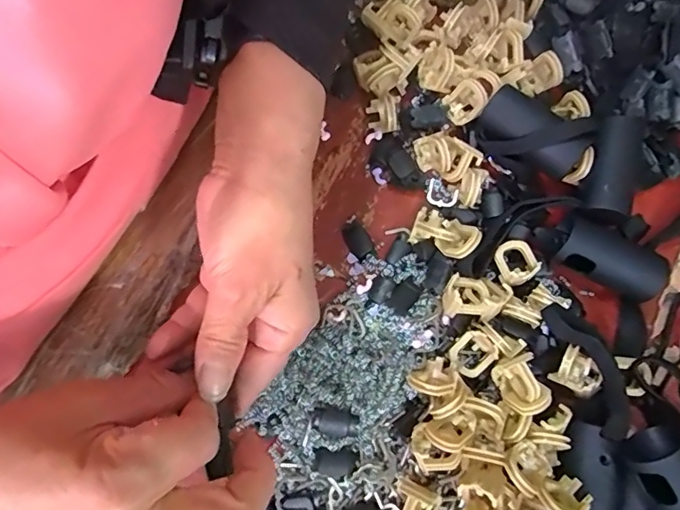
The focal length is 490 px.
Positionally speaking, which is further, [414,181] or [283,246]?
[414,181]

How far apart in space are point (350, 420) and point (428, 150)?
16.4cm

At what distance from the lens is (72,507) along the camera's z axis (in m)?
0.16

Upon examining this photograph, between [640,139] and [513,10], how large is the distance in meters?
0.12

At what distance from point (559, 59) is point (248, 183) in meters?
0.22

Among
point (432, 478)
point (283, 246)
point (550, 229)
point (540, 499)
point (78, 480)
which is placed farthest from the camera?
point (550, 229)

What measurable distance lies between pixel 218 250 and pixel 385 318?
0.379 feet

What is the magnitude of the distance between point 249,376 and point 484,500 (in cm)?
13.6

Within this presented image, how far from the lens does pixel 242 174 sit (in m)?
0.20

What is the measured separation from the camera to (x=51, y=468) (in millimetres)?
162

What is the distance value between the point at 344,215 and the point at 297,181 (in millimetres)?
94

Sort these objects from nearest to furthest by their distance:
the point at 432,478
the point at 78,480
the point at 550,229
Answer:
the point at 78,480 < the point at 432,478 < the point at 550,229

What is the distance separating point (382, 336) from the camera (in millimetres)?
278

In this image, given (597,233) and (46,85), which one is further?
(597,233)

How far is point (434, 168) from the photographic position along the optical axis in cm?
30.5

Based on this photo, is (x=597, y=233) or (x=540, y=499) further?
(x=597, y=233)

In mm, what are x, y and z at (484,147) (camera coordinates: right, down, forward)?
(88, -65, 291)

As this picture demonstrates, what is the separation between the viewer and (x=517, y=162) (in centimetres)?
29.0

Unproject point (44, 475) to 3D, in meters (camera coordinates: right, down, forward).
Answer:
(-0.094, 0.070, 0.160)

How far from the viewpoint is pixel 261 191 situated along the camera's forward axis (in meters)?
0.20

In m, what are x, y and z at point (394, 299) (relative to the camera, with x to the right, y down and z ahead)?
(0.032, 0.026, 0.282)

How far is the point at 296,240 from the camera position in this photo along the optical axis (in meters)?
0.21

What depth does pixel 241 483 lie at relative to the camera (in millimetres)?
188
